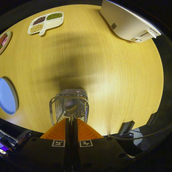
- How much farther than the spot at (56, 139) is the spot at (41, 72) from the camera? Use a full sentence.
- Along the optical axis, the spot at (41, 72) is offset behind the spot at (56, 139) by 15.5 centimeters.
- The spot at (21, 114) further away than the spot at (84, 79)? Reply YES or NO.
- YES.
- Give me the range from the camera to the spot at (57, 42). Use a full sentence.
- Seen from the camera, the spot at (57, 42) lies at a depth of 20.0 centimeters.
- Looking at this photo, what's the depth of the spot at (14, 72)? Use a full sentence.
- By my estimate, the spot at (14, 72) is 22.0 centimeters from the camera.
- Distance of the spot at (14, 72) relative to the spot at (56, 139)? Use a full sentence.
- The distance from the spot at (56, 139) to the spot at (14, 72) is 33.1 centimeters.
